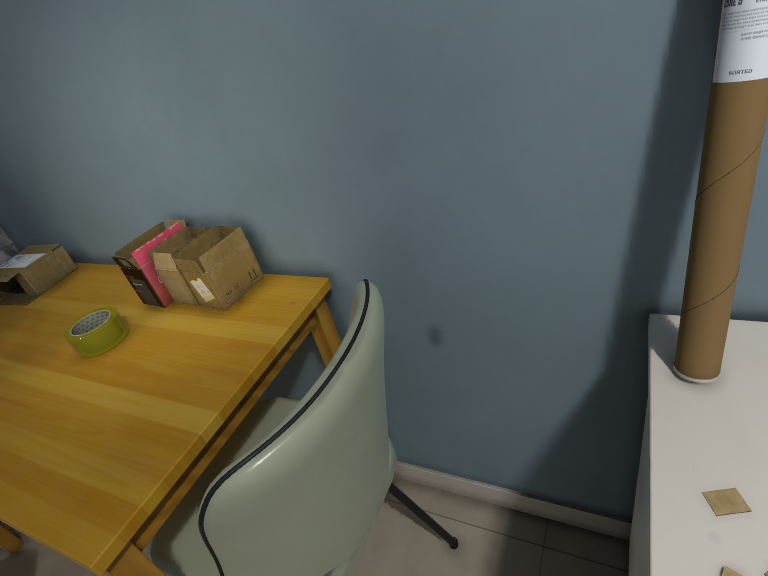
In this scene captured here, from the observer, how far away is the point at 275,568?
0.65 metres

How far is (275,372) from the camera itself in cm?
89.2

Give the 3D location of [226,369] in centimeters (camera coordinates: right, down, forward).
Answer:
(-27.4, 14.2, 81.1)

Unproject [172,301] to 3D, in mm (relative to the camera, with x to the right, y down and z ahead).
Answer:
(-475, 30, 1048)

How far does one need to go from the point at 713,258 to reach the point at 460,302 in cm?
43.5

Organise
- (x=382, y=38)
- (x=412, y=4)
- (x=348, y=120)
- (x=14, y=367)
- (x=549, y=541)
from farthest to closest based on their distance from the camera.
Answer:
(x=549, y=541) > (x=14, y=367) > (x=348, y=120) > (x=382, y=38) > (x=412, y=4)

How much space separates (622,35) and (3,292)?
156.1cm

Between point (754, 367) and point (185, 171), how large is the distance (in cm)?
103.8

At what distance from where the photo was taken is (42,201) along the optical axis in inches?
50.73

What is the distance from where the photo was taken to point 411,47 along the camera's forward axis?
2.126ft

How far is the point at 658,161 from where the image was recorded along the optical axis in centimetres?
61.0

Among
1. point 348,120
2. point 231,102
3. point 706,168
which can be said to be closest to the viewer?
point 706,168

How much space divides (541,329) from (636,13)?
508 millimetres

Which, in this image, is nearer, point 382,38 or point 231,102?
point 382,38

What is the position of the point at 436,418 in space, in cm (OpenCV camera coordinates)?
(13.1, 32.4, 116.0)

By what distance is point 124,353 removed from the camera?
3.043 feet

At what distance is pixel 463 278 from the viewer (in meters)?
0.86

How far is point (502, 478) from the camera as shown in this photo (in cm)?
120.3

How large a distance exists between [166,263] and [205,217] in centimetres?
14.4

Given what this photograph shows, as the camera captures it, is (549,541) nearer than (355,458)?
No

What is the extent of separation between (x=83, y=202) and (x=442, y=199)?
981mm

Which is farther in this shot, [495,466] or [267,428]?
[495,466]

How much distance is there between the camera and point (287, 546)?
62.3 cm
